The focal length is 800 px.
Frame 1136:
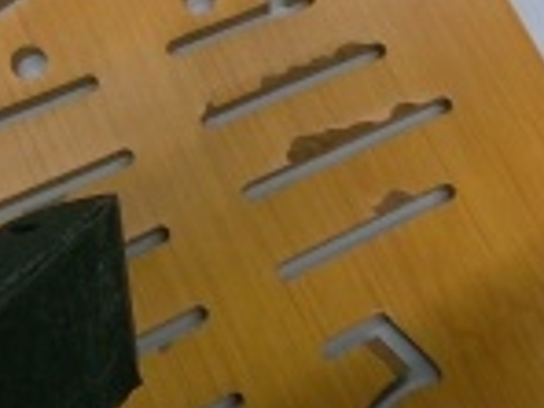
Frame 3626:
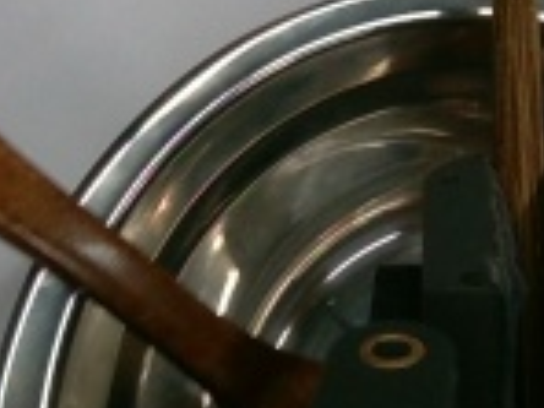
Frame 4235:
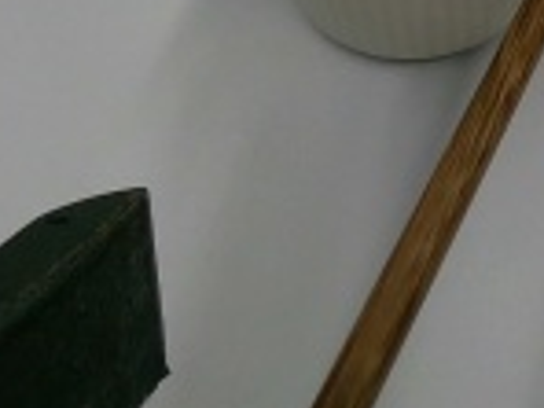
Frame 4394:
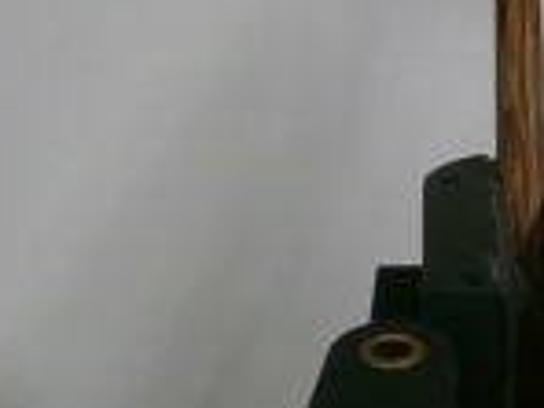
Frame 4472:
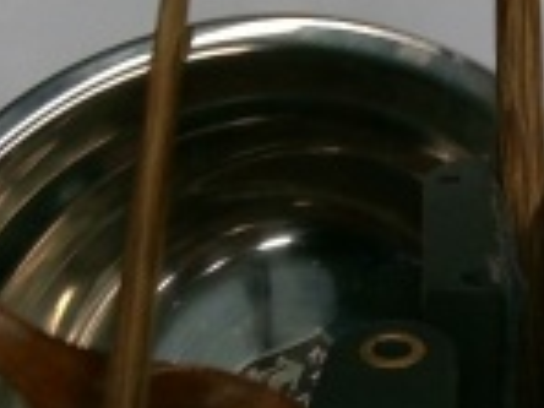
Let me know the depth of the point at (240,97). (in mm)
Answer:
approx. 160 millimeters
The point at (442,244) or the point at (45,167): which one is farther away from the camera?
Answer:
the point at (45,167)
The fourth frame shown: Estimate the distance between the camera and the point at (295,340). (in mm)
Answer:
approx. 226 millimeters
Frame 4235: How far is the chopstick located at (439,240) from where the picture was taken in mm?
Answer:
approx. 109 millimeters
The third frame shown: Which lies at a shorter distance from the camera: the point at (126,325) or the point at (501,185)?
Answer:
the point at (126,325)
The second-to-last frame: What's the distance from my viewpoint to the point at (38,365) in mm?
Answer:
approx. 231 millimeters
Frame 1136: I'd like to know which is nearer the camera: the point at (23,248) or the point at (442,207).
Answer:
the point at (23,248)
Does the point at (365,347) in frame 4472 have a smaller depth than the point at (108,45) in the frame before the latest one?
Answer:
yes
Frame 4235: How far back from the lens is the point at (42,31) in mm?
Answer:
approx. 299 millimeters
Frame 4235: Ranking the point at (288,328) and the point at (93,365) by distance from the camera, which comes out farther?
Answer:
the point at (288,328)
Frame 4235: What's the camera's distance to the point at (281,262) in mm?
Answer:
approx. 239 millimeters
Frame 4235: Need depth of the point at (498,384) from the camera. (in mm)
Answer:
approx. 208 millimeters
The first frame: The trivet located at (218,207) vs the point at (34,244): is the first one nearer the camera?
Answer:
no
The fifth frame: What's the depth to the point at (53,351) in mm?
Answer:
approx. 125 millimeters
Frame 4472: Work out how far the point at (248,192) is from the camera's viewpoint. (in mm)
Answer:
approx. 177 millimeters
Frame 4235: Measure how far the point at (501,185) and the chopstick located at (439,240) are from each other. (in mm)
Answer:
approx. 131 millimeters
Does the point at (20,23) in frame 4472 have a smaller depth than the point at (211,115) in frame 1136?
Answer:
no
